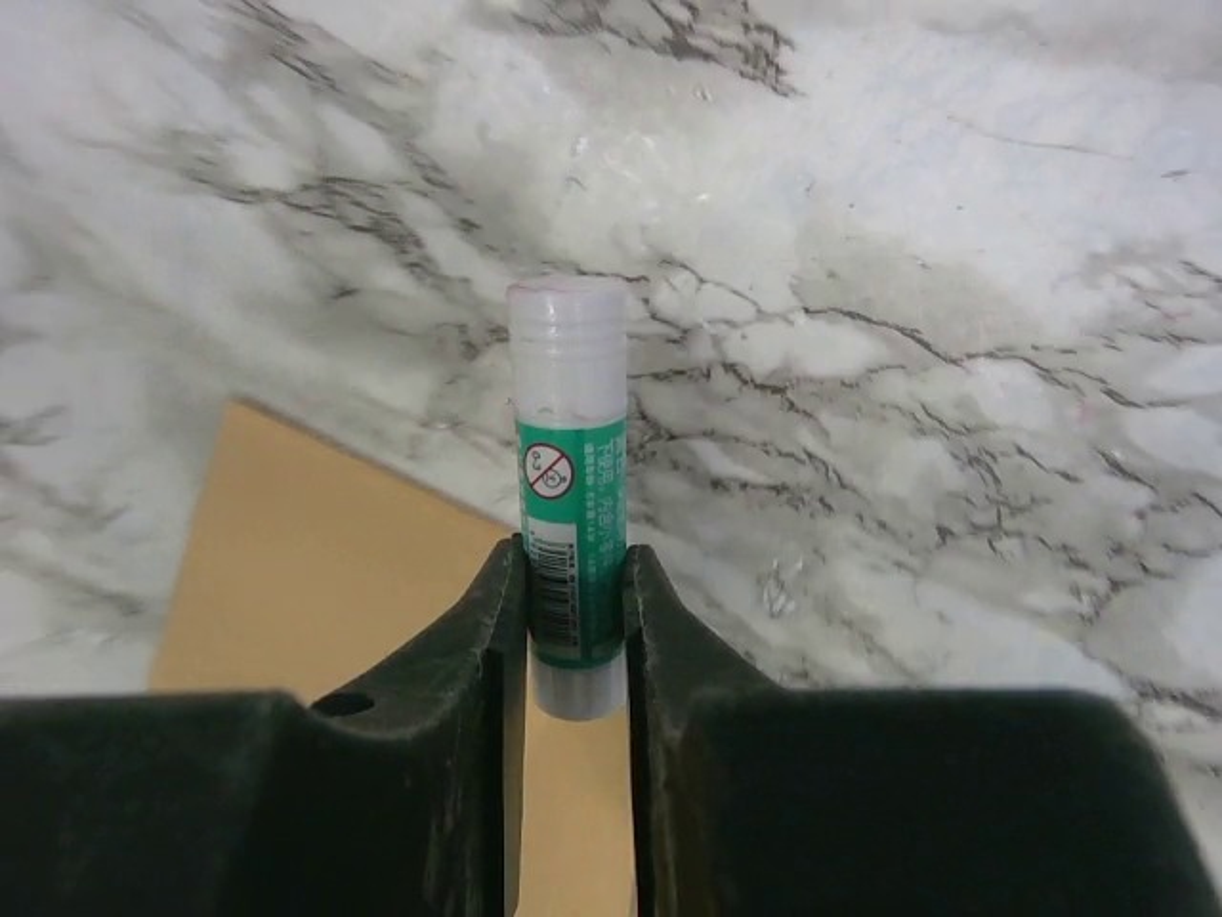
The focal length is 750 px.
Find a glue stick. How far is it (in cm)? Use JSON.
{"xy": [566, 319], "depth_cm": 11.4}
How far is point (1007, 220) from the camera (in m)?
0.159
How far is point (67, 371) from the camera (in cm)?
20.2
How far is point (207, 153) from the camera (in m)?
0.181
